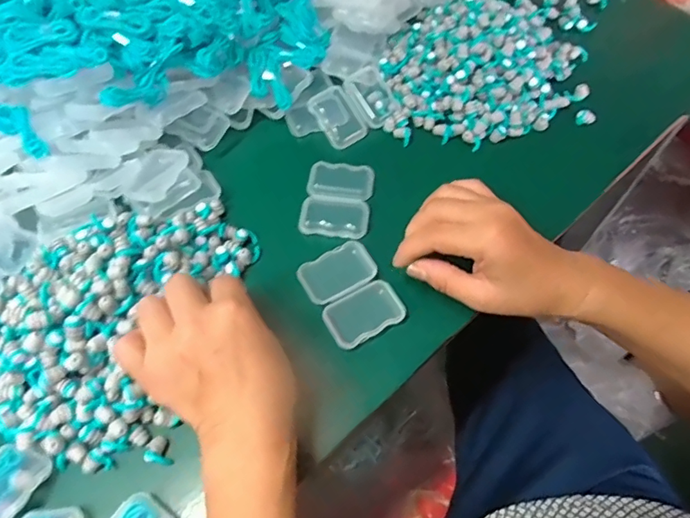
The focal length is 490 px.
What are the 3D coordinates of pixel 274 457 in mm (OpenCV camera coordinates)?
(-39, 108, 269)

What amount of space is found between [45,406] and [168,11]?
0.992 ft

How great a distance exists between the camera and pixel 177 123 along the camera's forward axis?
17.78 inches

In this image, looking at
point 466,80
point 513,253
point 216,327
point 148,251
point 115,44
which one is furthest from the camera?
point 466,80

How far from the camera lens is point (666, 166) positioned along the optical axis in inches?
30.01

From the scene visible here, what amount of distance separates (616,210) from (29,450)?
2.804 ft

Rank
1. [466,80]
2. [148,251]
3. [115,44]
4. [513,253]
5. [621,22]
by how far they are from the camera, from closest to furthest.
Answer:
[513,253], [148,251], [115,44], [466,80], [621,22]

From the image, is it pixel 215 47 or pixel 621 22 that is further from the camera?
pixel 621 22

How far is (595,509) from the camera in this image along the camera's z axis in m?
0.38

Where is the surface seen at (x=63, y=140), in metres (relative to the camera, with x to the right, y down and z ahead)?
(-0.217, -0.091, 0.381)

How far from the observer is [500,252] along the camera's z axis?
31.2cm

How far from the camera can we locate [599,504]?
1.286ft

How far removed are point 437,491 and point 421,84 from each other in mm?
425

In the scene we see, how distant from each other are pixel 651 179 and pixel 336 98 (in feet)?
2.04

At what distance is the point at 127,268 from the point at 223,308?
8.9 cm

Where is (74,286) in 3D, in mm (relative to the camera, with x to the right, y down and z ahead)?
(-176, 18, 321)

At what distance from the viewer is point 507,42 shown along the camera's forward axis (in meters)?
0.45

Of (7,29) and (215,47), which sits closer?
(7,29)

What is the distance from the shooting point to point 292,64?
47.5 cm

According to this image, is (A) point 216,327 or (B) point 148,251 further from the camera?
(B) point 148,251

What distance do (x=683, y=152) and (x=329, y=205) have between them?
24.49 inches

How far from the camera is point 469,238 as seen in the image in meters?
0.32

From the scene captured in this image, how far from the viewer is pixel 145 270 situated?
0.34 metres
